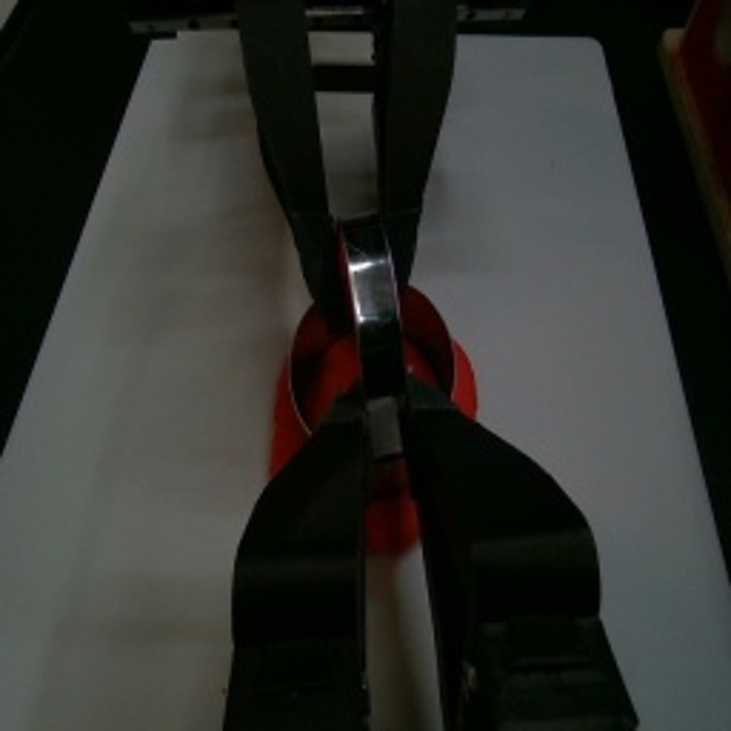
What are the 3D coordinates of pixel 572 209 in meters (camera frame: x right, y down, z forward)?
(0.108, -0.061, 0.232)

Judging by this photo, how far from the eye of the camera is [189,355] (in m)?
0.20

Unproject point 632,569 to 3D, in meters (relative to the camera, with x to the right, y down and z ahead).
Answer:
(0.103, 0.059, 0.171)

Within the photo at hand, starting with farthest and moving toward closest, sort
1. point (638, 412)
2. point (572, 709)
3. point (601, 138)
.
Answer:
point (601, 138), point (638, 412), point (572, 709)

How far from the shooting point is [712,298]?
212mm

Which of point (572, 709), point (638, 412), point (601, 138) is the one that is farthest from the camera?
point (601, 138)

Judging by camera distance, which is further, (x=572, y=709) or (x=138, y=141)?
(x=138, y=141)

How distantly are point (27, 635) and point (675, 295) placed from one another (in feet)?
0.97

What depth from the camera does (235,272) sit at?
8.70 inches

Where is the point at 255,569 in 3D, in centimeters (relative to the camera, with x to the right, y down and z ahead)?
(-1.8, 2.4, 7.1)

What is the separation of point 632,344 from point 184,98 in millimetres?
262

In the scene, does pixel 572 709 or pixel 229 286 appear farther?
pixel 229 286

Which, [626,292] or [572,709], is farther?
[626,292]

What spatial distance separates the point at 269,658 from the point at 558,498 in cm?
5.4

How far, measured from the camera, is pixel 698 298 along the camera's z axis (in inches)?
8.37

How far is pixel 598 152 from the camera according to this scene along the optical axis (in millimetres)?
245

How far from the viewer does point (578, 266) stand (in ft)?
0.72

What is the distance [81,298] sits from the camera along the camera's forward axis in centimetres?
21.5

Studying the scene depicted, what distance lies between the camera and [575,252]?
0.729 feet

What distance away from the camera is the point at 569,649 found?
0.07 metres

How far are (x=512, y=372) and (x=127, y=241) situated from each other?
196 millimetres

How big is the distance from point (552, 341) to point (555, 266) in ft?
0.11
